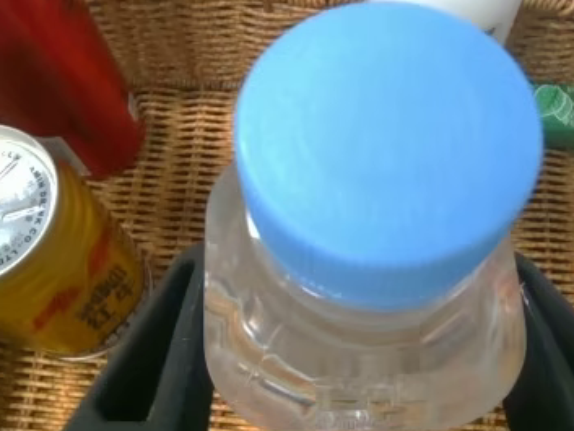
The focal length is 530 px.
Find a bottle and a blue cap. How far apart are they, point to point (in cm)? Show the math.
Bottle: at (439, 153), depth ≈ 6.9 cm
Blue cap: at (389, 132), depth ≈ 7.0 cm
Gap in the image plane ≈ 0.7 cm
Depth gap = 7.0 − 6.9 = 0.1 cm
Straight-line distance = √(gap in the image plane² + depth gap²) = √(0.7² + 0.1²) = 0.7 cm
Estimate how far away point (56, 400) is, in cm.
23.8
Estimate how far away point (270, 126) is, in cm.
7.1
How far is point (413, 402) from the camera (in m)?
0.097
